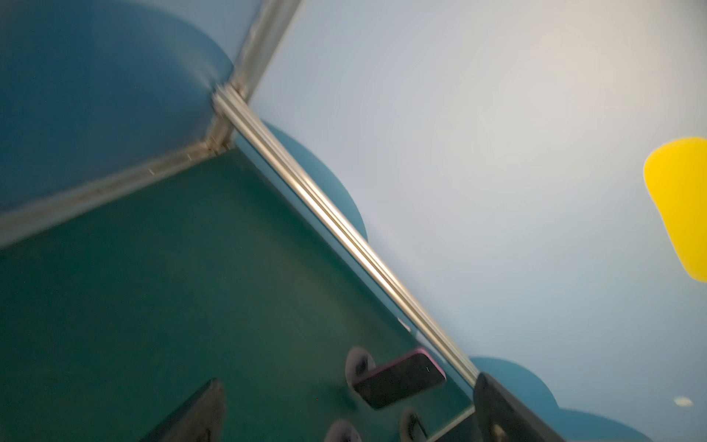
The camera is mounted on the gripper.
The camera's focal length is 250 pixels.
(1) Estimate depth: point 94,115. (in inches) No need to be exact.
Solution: Roughly 11 inches
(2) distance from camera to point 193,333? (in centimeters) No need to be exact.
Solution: Roughly 32 centimeters
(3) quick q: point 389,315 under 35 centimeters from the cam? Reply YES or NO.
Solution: NO
